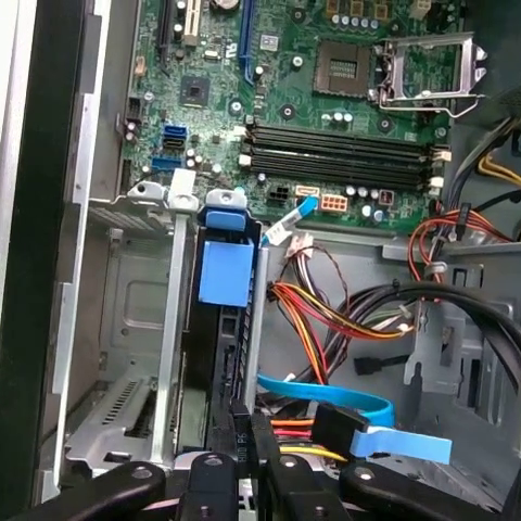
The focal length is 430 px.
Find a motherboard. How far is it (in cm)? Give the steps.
Position in the image: (254, 94)
Endpoints: (130, 91), (448, 118)
Size in the image = sqrt((448 - 130)^2 + (118 - 91)^2) = 319 px
True size: about 24.0 cm
Distance = focal length * true size / size in the image = 430 * 24.0 / 319 = 32.4 cm
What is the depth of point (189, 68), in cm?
32.0
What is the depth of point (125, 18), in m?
0.296
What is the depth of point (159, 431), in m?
0.183
